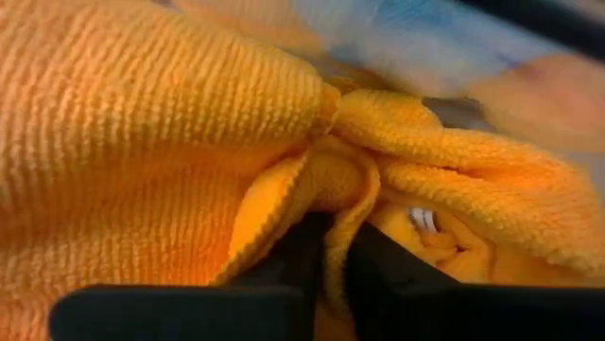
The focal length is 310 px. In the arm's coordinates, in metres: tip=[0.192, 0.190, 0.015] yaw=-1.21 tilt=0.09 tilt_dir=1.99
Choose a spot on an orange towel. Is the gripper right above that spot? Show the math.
Orange towel: pixel (330, 205)
Spot straight below the gripper: (332, 226)
Error right in the picture ≈ -0.001 m
Error up in the picture ≈ 0.017 m
Picture right, in the arm's axes = (cos(yaw), sin(yaw)) = (cos(-1.21), sin(-1.21)) = (0.353, -0.936)
Picture up, in the arm's axes = (-sin(yaw), cos(yaw)) = (0.936, 0.353)
Move = error right × picture right + error up × picture up = -0.001 × (0.353, -0.936) + 0.017 × (0.936, 0.353) = (0.016, 0.007) m
Goal = tip + move = (0.192, 0.190) + (0.016, 0.007) = (0.208, 0.197) m
Distance to move = √(0.016² + 0.007²) = 0.017 m
Lined up (within 0.02 m)? 0.017 < 0.02, so yes
